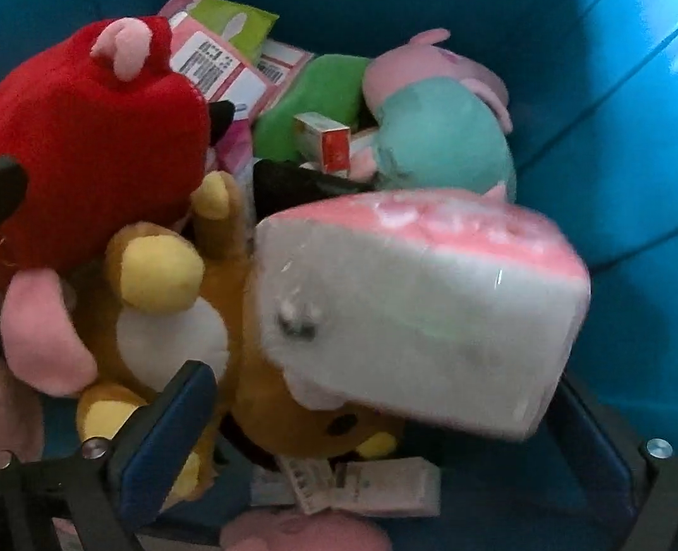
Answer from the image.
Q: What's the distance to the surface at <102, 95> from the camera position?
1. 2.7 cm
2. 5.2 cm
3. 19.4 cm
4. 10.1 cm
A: 4.
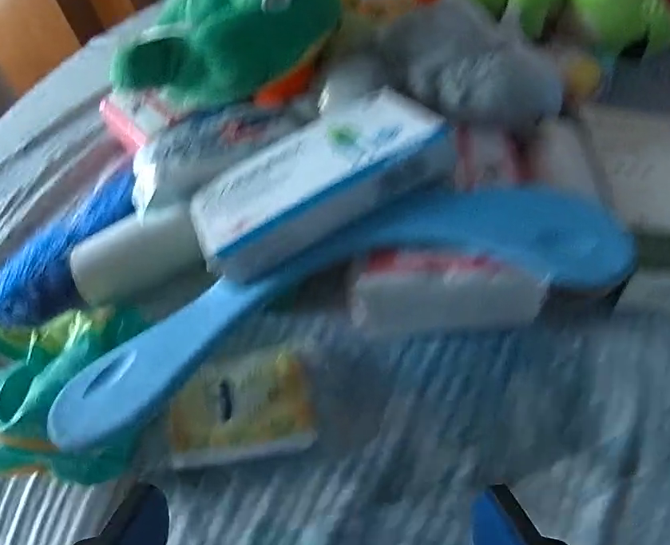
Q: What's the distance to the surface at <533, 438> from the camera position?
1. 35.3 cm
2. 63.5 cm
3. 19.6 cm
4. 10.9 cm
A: 3.
